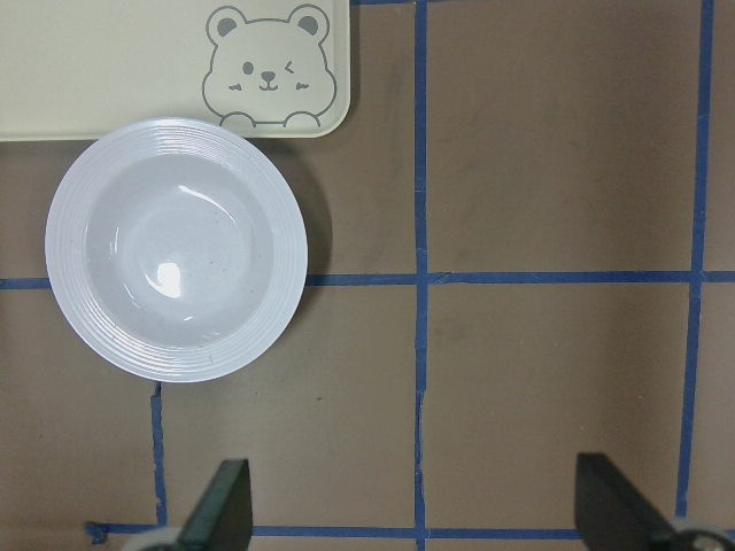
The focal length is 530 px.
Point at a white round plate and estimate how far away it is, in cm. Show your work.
Pixel: (177, 235)
Endpoints: (176, 118), (176, 381)
Apparent size = 381 - 118 = 263 px
Actual size ~ 22.1 cm
Depth = focal length * actual size / apparent size = 530 * 22.1 / 263 = 44.5 cm
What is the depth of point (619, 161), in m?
0.454
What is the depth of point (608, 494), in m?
0.127
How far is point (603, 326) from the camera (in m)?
0.470
